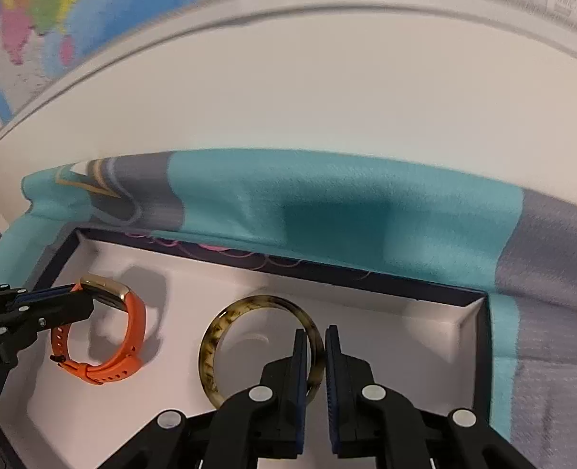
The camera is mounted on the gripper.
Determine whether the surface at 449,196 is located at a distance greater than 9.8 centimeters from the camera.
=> Yes
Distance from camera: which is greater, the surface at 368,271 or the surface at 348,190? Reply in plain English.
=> The surface at 348,190 lies farther out.
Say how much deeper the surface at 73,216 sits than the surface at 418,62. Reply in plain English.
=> Something like 17.4 centimeters.
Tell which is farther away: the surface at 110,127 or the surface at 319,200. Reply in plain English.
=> I think the surface at 110,127.
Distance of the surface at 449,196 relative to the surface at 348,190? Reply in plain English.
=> Best guess: 6.2 centimeters.
